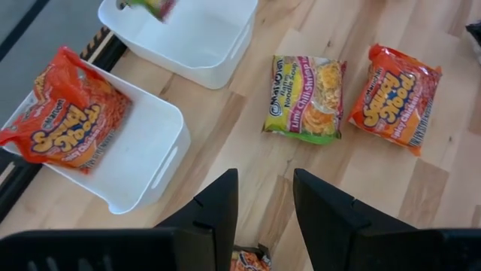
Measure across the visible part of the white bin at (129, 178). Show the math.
True size ~ 15.6 cm
Edge pixels: (94, 193), (144, 91)
Size in pixels = sqrt((144 - 94)**2 + (193 - 91)**2) = 114 px
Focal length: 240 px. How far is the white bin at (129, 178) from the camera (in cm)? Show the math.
Depth = focal length * true size / size in pixels = 240 * 15.6 / 114 = 32.8 cm
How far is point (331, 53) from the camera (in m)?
0.400
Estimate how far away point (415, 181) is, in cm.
34.5
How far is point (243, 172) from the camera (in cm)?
35.2
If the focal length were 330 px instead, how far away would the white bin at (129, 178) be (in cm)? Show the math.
Depth = focal length * true size / size in pixels = 330 * 15.6 / 114 = 45.2 cm
